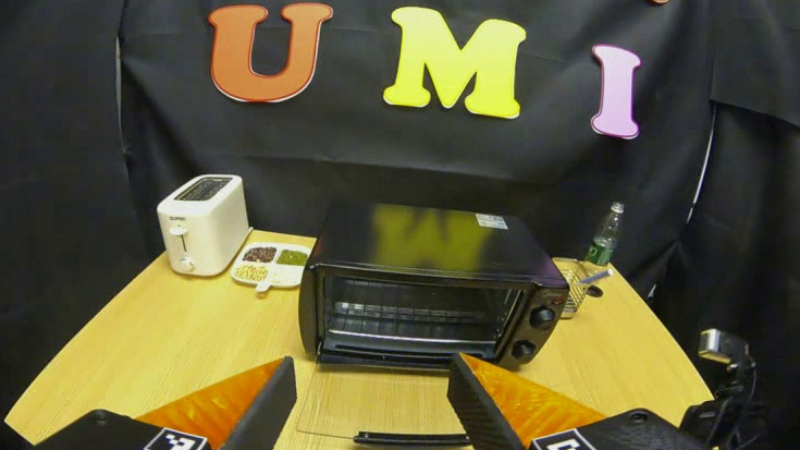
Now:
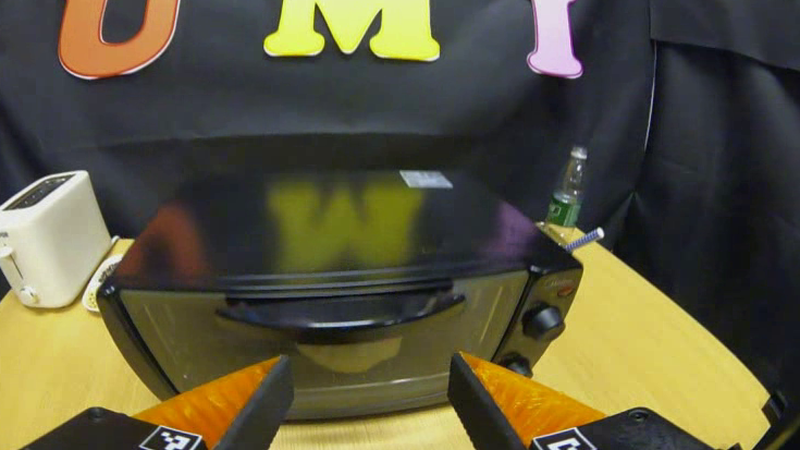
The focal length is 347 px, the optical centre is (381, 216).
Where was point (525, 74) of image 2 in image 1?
[588, 134]
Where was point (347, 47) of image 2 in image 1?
[447, 103]
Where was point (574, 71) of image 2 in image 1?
[630, 132]
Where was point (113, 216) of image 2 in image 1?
[252, 212]
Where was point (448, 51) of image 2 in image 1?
[527, 111]
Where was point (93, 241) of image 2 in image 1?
[239, 229]
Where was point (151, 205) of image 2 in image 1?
[287, 208]
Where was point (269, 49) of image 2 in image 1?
[387, 99]
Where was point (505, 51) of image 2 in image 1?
[574, 113]
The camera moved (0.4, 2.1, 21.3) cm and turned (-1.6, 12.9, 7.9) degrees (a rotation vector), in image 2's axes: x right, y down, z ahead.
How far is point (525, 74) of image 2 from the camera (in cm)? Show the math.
In image 1: (588, 134)
Lens distortion: too large to triangulate
Depth by eye ≈ 67.0 cm
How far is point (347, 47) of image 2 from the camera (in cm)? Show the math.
In image 1: (447, 103)
Lens distortion: too large to triangulate
Depth by eye ≈ 58.5 cm
